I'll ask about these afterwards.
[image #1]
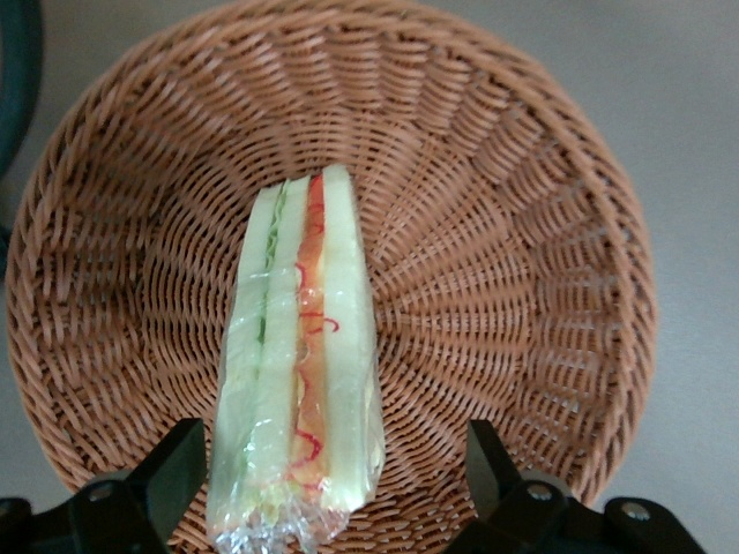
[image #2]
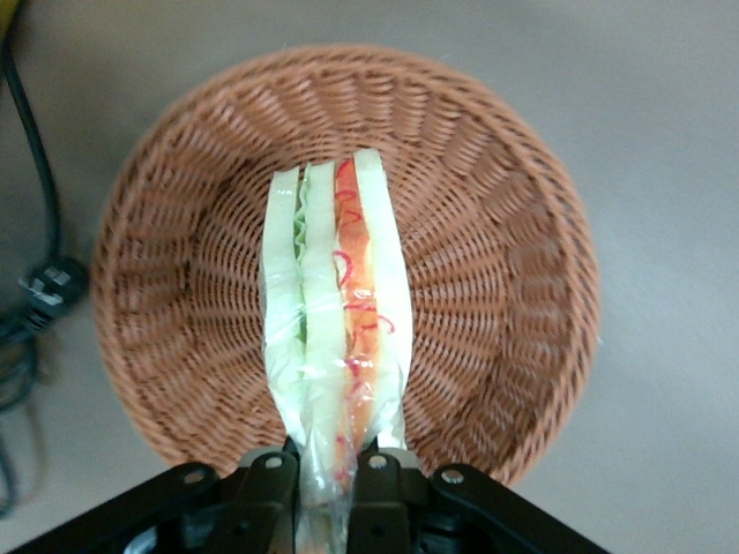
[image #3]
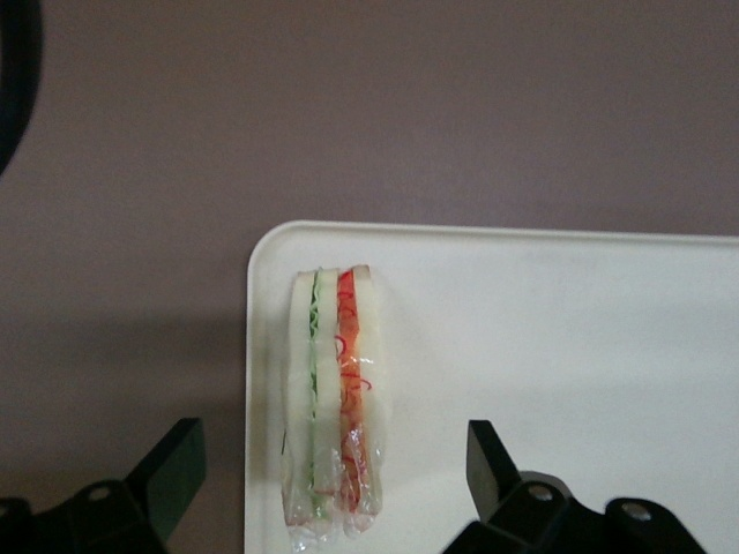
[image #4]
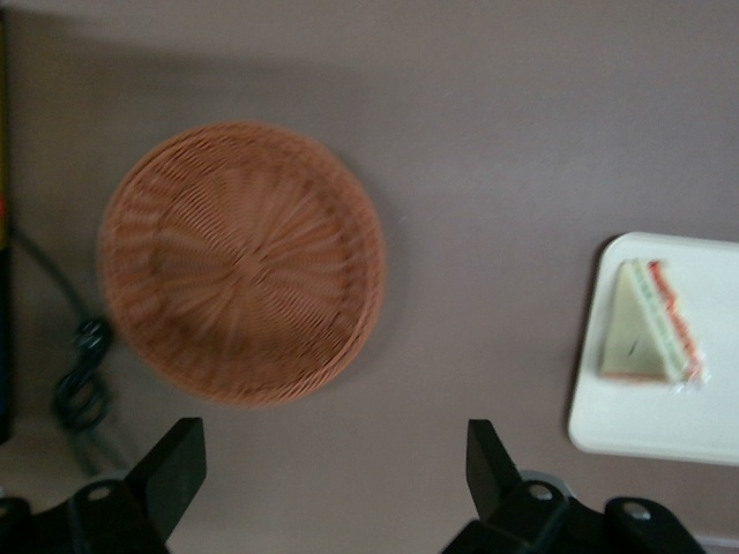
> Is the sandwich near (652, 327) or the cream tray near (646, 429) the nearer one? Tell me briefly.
The sandwich sits closer.
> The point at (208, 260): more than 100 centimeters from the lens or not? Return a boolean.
false
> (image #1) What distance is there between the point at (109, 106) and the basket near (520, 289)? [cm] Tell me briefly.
Straight line: 20.9 centimeters.
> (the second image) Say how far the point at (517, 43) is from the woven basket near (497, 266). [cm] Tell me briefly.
My estimate is 13.8 centimeters.
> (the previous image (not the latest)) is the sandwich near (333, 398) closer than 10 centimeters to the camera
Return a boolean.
false
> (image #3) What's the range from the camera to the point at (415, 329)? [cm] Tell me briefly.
The point at (415, 329) sits about 29.9 centimeters away.
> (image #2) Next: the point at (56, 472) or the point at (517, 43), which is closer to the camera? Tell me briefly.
The nearer one is the point at (517, 43).
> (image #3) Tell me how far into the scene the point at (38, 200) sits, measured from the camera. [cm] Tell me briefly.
About 27.6 centimeters.
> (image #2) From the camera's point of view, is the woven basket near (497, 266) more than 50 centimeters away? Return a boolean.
false
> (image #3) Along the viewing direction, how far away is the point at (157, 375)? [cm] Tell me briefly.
Looks like 28.7 centimeters.
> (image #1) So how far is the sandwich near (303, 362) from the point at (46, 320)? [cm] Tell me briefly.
About 14.6 centimeters apart.
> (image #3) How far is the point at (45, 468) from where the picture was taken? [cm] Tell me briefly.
Depth: 28.2 centimeters.
